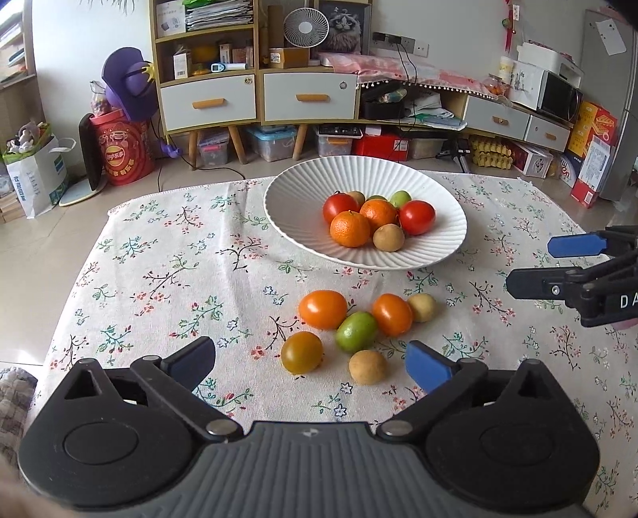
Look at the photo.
Suppose this photo were printed on window glass so it reads correctly from indoors. Seen from outdoors, is the red drum to the right or left of the yellow-orange tomato located at (301, 352)?

right

Sweeping a vertical line from the image's left edge toward its right, would it reach the yellow-orange tomato located at (301, 352) before the red drum?

no

Would a student be correct in claiming the camera is closer to the small brown fruit located at (368, 367) than to the red drum?

yes

To bring the camera into contact with one of the green fruit located at (356, 332) or the red drum, which needs less travel?

the green fruit

